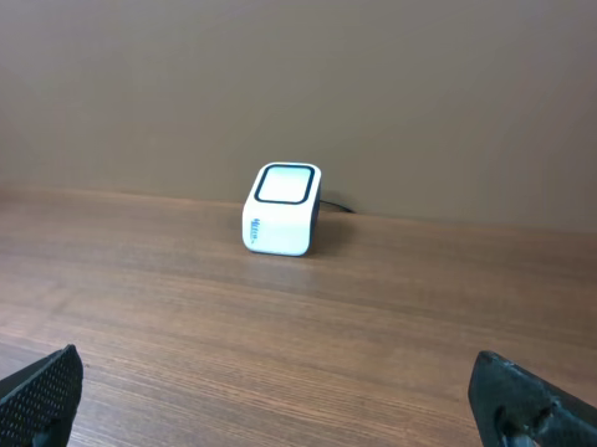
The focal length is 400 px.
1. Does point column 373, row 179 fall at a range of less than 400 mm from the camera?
no
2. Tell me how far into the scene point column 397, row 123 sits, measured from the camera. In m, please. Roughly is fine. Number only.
0.58
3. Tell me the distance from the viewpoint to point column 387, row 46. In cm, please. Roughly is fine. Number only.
54
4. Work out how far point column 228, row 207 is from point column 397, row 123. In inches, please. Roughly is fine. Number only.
12
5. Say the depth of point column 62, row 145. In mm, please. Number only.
744
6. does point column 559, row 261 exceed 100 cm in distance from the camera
no
